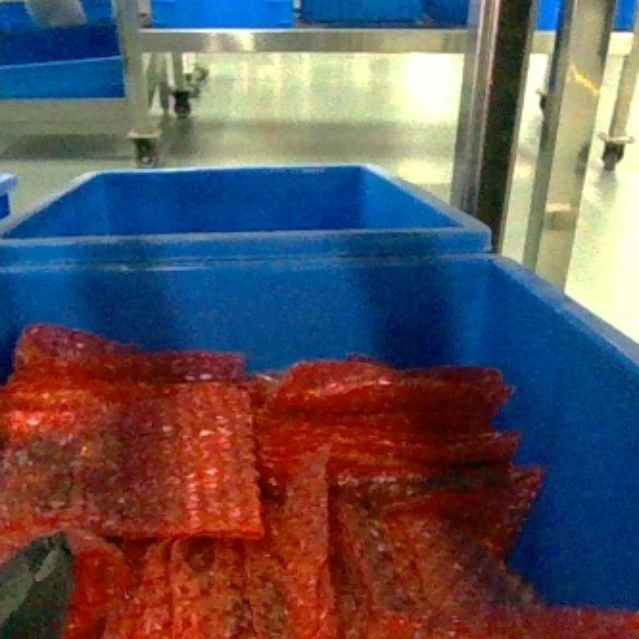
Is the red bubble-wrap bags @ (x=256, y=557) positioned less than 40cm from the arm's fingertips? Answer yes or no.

Yes.

